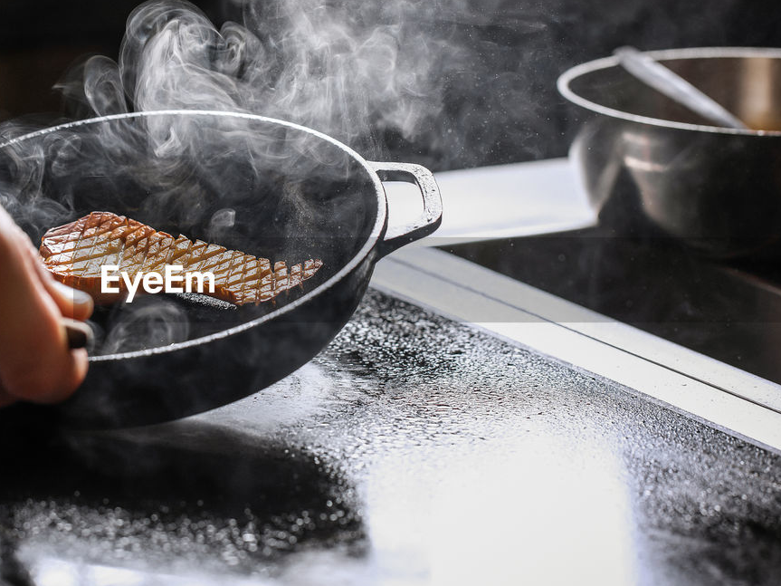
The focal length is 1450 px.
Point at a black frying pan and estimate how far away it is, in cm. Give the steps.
Position in the image: (217, 207)
Edge pixels: (36, 239), (436, 225)
Size in the image = √((436 − 36)² + (239 − 225)²) = 400 px
True size ≈ 24.8 cm
Distance = focal length × true size ÷ size in the image = 1450 × 24.8 ÷ 400 = 89.9 cm
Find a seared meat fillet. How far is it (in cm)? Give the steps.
Position in the image: (160, 252)
Edge pixels: (42, 243), (309, 277)
Size in the image = √((309 − 42)² + (277 − 243)²) = 269 px
True size ≈ 16.6 cm
Distance = focal length × true size ÷ size in the image = 1450 × 16.6 ÷ 269 = 89.5 cm
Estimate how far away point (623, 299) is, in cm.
98.8
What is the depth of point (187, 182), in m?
0.964
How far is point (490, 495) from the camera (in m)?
0.727
